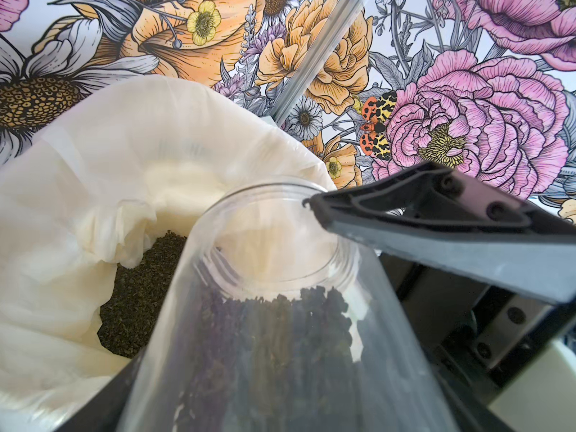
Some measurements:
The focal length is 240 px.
The depth of the spot at pixel (515, 109) is 452 mm.
The estimated distance from the spot at pixel (515, 109) to the spot at pixel (387, 343) is 602 mm.
The spot at pixel (387, 343) appears at a camera distance of 59 mm.
In the comparison between the spot at pixel (90, 189) and the spot at pixel (363, 133), the closer to the camera is the spot at pixel (90, 189).
Looking through the camera, the spot at pixel (190, 188) is about 346 mm away.
Straight-line distance, the spot at pixel (190, 188) to the spot at pixel (367, 36): 524 mm.
Weighing the spot at pixel (367, 36) against the spot at pixel (125, 111) for camera distance, the nearer is the spot at pixel (125, 111).
